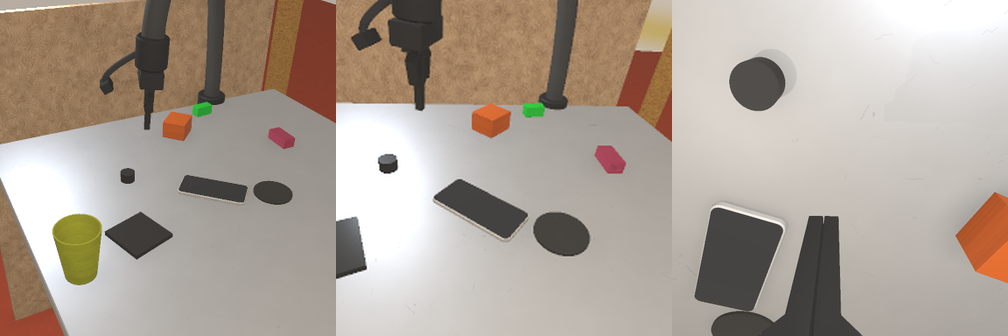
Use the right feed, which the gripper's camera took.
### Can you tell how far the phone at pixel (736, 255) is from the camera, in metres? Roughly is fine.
Approximately 0.28 metres.

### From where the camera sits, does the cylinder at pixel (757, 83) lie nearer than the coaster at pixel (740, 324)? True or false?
True

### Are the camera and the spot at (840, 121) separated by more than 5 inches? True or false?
True

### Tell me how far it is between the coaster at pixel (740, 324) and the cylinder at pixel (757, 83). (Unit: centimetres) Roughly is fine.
Approximately 33 centimetres.

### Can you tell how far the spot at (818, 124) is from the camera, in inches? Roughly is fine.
Looks like 9 inches.

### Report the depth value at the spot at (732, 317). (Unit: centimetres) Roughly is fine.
About 34 centimetres.

